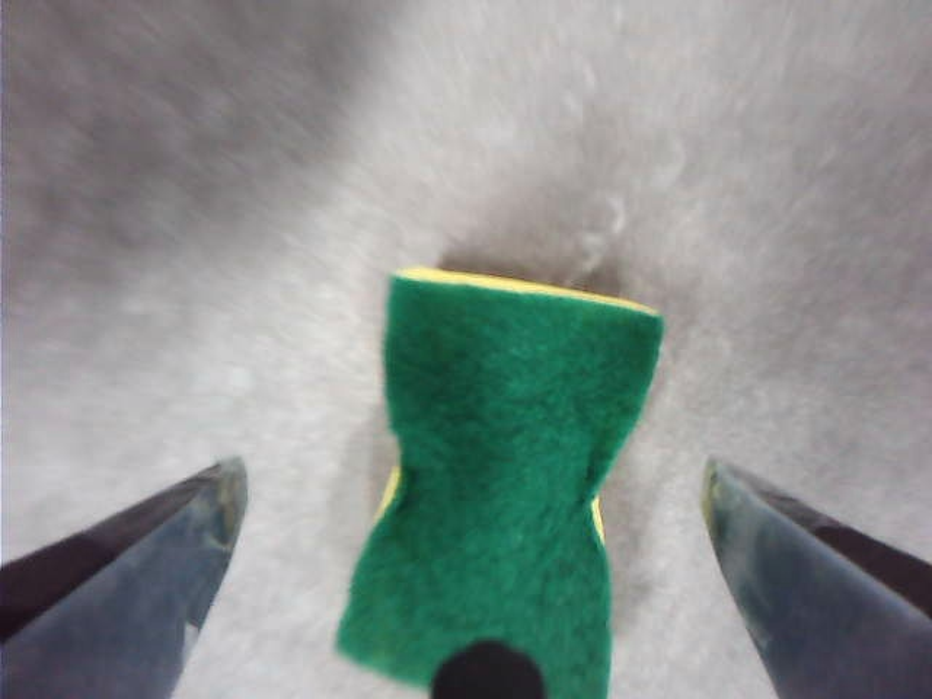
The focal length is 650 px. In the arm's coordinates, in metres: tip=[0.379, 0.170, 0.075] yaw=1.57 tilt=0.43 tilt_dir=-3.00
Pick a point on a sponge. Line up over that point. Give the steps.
Sponge: pixel (519, 379)
Where the gripper would land: (482, 460)
Offset right in the image ≈ 0.008 m
Offset up in the image ≈ 0.019 m
Image right, in the arm's axes = (cos(yaw), sin(yaw)) = (cos(1.57), sin(1.57)) = (0.001, 1.000)
Image up, in the arm's axes = (-sin(yaw), cos(yaw)) = (-1.000, 0.001)
Move = offset right × image right + offset up × image up = 0.008 × (0.001, 1.000) + 0.019 × (-1.000, 0.001) = (-0.019, 0.008) m
Target = tip + move = (0.379, 0.170) + (-0.019, 0.008) = (0.360, 0.178) m
Distance to move = √((-0.019)² + 0.008²) = 0.021 m
Lined up already (within 0.02 m)? 0.021 ≥ 0.02, so no
